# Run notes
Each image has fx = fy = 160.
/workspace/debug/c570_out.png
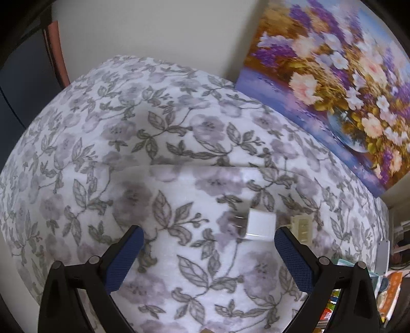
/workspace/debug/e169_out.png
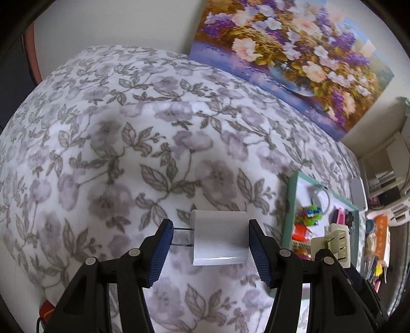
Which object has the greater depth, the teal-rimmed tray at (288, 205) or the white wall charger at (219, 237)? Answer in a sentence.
It would be the teal-rimmed tray.

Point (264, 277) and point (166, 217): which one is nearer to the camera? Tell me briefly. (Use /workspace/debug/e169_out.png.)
Point (264, 277), by the look of it.

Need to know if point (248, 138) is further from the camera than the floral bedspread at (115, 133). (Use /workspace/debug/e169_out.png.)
Yep.

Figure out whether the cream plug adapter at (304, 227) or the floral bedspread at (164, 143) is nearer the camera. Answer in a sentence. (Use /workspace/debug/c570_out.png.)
The cream plug adapter is closest.

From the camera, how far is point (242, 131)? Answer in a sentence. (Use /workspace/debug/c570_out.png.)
I'd estimate 284 millimetres.

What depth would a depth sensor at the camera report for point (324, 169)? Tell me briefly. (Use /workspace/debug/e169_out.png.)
Depth: 335 millimetres.

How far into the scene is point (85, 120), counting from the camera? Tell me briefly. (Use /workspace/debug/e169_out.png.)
About 218 millimetres.

